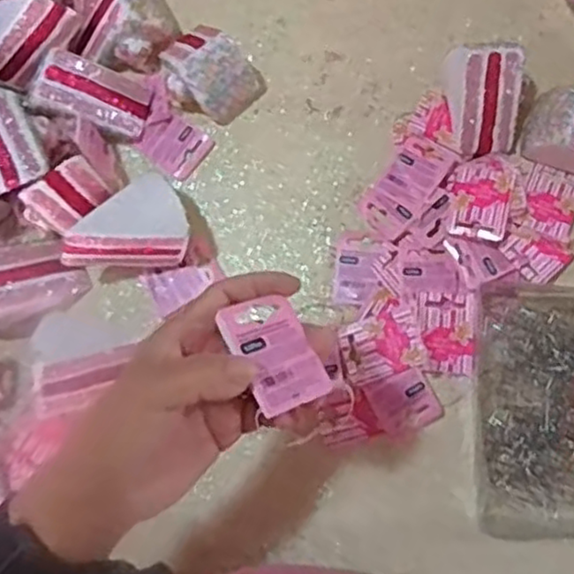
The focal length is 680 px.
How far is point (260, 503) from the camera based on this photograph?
55.3 cm

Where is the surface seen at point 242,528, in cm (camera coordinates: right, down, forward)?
(-3.1, 17.9, 55.2)

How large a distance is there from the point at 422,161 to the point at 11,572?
1.278ft

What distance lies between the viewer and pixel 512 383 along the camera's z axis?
527 mm

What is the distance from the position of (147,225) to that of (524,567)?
37.5cm

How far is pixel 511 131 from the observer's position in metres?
0.540

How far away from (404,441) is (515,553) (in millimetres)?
110

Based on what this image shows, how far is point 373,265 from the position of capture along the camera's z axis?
55.6 centimetres

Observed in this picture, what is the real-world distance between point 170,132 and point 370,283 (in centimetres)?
22.3

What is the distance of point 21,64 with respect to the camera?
594 mm

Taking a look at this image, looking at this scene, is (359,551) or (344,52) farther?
(344,52)

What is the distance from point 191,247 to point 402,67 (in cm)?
24.3

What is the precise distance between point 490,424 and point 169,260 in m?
0.284

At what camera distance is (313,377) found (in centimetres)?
36.4

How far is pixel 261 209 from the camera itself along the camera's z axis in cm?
58.9

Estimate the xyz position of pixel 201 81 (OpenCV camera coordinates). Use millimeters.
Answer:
(-70, -171, 557)

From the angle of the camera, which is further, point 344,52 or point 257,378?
point 344,52

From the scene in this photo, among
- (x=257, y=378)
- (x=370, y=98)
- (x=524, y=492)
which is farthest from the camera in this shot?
(x=370, y=98)

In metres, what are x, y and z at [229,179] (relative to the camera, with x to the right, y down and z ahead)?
(-0.049, -0.095, 0.596)

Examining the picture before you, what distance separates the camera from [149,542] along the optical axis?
55.2 cm

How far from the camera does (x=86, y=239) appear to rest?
522 millimetres

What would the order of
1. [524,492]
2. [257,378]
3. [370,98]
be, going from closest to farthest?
[257,378]
[524,492]
[370,98]
